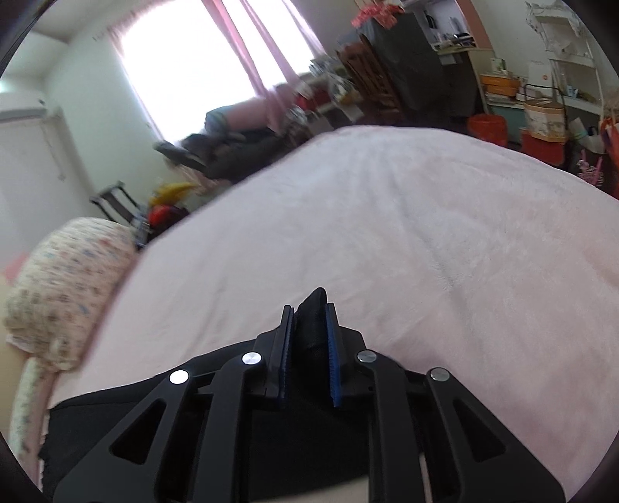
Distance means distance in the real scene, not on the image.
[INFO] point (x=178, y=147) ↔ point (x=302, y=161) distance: 0.954 m.
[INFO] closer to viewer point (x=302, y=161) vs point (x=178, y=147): Point (x=302, y=161).
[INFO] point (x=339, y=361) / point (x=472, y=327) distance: 0.146 m.
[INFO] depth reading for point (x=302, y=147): 0.921 m.
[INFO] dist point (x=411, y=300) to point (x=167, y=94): 2.387 m.
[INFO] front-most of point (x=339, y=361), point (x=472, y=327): Point (x=339, y=361).
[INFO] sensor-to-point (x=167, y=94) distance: 1.506 m.
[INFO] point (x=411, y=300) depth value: 0.206 m.
